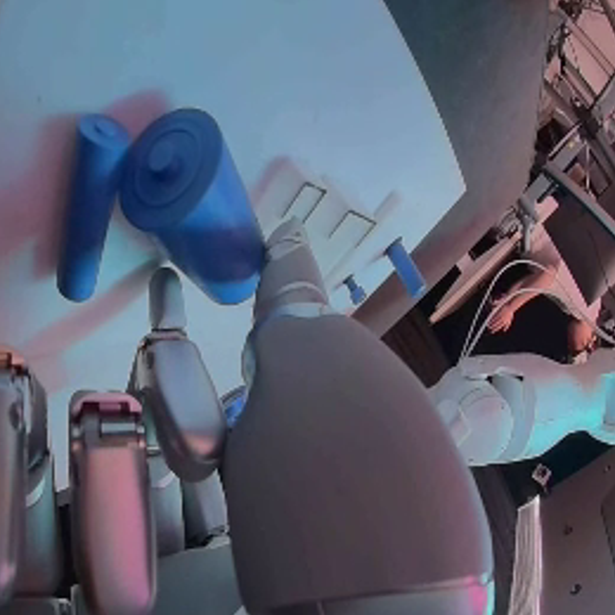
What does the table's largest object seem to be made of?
Blue plastic

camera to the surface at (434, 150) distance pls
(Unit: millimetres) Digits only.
223

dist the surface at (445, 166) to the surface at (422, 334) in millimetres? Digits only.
2107

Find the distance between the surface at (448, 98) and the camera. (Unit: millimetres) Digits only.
189

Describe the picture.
A grey robotic hand reaches toward blue cylindrical objects on a white table, with another robot arm and a person's hand visible to the right.

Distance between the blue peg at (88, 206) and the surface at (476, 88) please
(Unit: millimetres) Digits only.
247

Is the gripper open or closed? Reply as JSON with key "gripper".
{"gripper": "open"}

